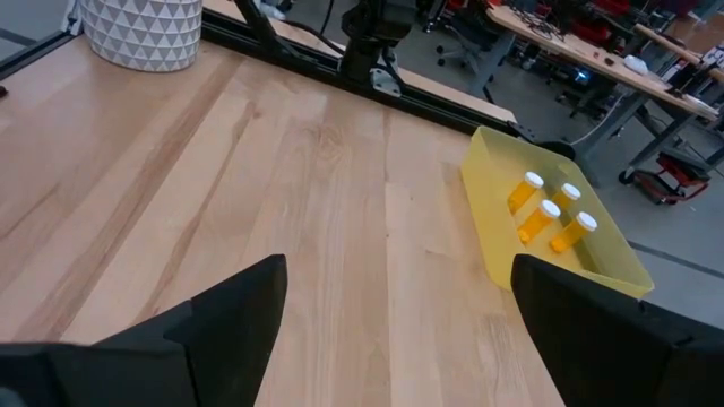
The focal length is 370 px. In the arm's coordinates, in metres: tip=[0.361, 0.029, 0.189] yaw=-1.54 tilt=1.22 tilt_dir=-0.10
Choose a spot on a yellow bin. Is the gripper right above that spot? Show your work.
Yellow bin: pixel (497, 244)
Spot straight below the gripper: below the picture
Error right in the picture ≈ 0.214 m
Error up in the picture ≈ 0.216 m
Picture right, in the arm's axes = (cos(yaw), sin(yaw)) = (cos(-1.54), sin(-1.54)) = (0.031, -1.000)
Picture up, in the arm's axes = (-sin(yaw), cos(yaw)) = (1.000, 0.031)
Move = error right × picture right + error up × picture up = 0.214 × (0.031, -1.000) + 0.216 × (1.000, 0.031) = (0.223, -0.207) m
Goal = tip + move = (0.361, 0.029) + (0.223, -0.207) = (0.584, -0.178) m
Distance to move = √(0.223² + (-0.207)²) = 0.304 m
Lined up (within 0.02 m)? 0.304 ≥ 0.02, so no
